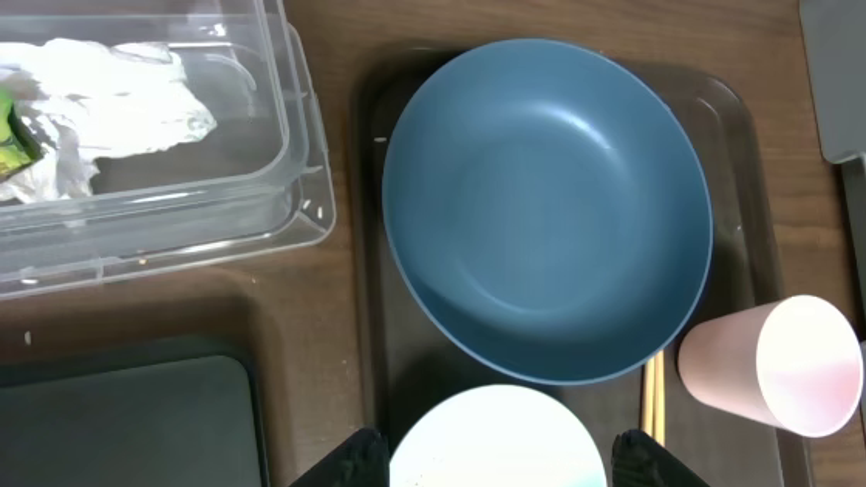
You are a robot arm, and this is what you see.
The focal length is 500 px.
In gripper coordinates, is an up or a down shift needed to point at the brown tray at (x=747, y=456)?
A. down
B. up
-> A.
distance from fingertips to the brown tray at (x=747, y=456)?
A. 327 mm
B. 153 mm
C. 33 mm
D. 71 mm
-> A.
